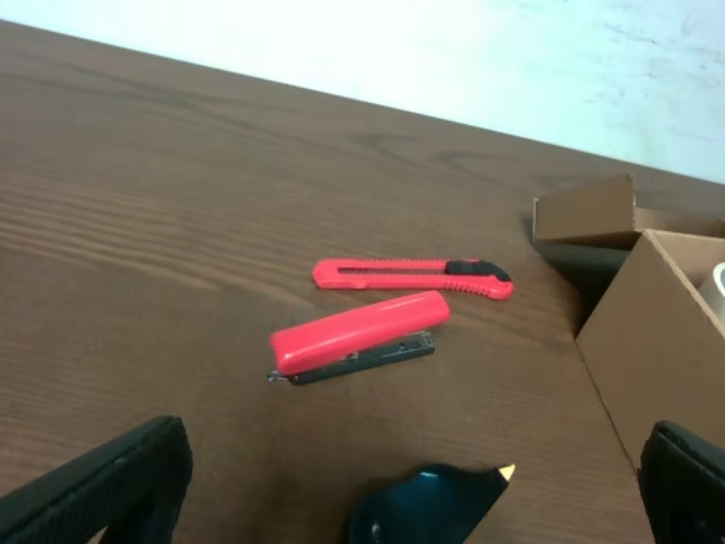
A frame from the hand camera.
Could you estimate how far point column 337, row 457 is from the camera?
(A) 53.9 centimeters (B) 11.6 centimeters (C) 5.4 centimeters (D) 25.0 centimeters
(D) 25.0 centimeters

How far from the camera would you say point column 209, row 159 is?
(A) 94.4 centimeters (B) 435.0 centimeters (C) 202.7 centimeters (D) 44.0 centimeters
(D) 44.0 centimeters

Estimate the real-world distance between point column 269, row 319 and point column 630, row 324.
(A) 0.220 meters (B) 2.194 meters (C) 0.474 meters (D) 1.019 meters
(A) 0.220 meters

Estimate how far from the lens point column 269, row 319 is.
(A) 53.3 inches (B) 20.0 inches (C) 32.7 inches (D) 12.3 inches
(D) 12.3 inches

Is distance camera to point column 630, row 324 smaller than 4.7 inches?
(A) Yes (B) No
(B) No

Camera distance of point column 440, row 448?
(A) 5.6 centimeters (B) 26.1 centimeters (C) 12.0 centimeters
(B) 26.1 centimeters

